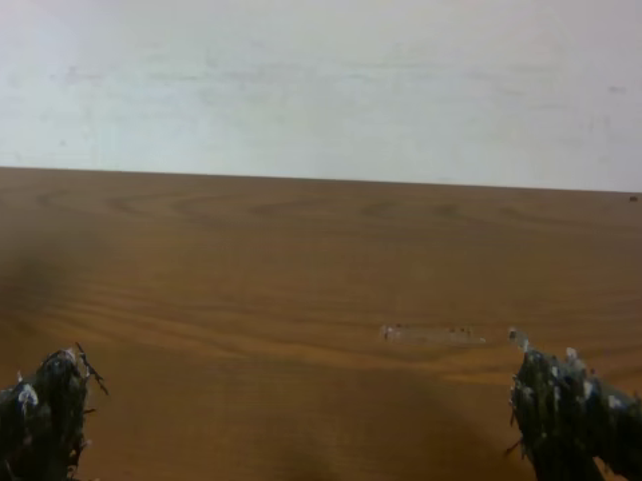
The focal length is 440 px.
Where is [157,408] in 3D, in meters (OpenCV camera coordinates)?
(-0.111, 0.114, 0.286)

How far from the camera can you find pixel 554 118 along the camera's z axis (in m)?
0.548

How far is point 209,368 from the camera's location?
31.8 cm

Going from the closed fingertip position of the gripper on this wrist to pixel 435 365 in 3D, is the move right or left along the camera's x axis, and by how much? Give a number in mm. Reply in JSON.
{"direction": "right", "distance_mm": 91}

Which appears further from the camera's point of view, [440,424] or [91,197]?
[91,197]

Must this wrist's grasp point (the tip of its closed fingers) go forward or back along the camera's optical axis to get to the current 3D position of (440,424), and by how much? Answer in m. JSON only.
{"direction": "forward", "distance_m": 0.189}

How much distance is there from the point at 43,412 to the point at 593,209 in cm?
61.2

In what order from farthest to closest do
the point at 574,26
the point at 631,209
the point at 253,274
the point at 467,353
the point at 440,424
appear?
1. the point at 631,209
2. the point at 574,26
3. the point at 253,274
4. the point at 467,353
5. the point at 440,424

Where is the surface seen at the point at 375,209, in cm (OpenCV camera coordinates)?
(6.6, -3.9, 54.3)

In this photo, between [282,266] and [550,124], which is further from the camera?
[550,124]

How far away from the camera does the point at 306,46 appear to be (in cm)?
53.5

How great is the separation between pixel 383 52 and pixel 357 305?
0.323 m

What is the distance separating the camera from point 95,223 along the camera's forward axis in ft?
1.654

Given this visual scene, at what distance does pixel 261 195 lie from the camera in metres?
0.574

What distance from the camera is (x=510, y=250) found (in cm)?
46.7

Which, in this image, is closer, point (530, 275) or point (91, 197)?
point (530, 275)

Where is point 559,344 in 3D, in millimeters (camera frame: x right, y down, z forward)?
(184, 80, 349)

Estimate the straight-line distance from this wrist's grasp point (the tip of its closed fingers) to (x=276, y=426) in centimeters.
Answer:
20.3

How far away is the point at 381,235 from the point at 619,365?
0.238 meters

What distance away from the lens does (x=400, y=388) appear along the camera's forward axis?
308mm

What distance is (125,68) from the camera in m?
0.568

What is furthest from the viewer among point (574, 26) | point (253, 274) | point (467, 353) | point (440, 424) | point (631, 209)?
point (631, 209)

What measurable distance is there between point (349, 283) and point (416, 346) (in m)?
0.093

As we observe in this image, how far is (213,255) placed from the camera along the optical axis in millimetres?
448

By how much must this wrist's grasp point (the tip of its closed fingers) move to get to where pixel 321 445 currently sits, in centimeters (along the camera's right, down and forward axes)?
(0.7, 9.2, 17.2)

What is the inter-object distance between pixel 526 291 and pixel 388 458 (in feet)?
0.724
